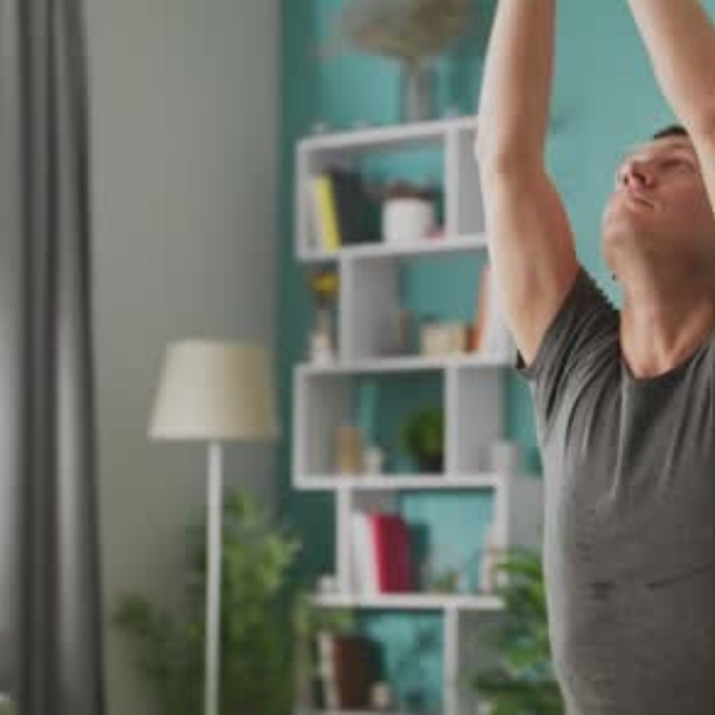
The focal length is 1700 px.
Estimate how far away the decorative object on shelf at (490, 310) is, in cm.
471.1
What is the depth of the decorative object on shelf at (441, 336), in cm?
482.0
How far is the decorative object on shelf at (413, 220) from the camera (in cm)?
489.1
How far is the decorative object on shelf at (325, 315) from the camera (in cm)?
512.1
